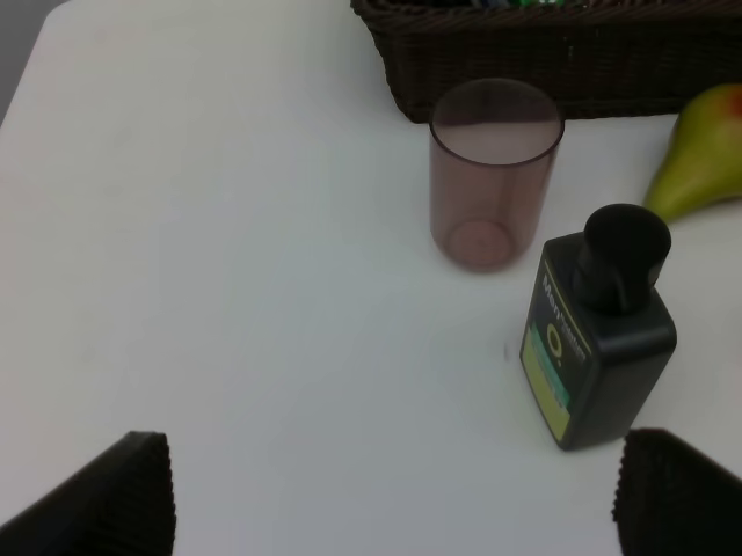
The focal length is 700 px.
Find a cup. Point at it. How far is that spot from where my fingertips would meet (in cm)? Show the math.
Where the fingertips would meet: pixel (396, 453), depth ≈ 12.4 cm
Cup: pixel (496, 173), depth ≈ 33.7 cm
Forward = object depth - fingertip depth = 33.7 - 12.4 = 21.3 cm
Right of the fingertips ≈ 5.4 cm
Down from the fingertips ≈ -8.2 cm
Total distance = sqrt(forward^2 + right^2 + down^2) = sqrt(21.3^2 + 5.4^2 + (-8.2)^2) = 23.5 cm
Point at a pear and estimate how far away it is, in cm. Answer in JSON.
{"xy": [700, 156], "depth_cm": 39.9}
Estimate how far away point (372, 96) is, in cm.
50.5
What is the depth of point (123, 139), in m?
0.47
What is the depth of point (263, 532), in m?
0.33
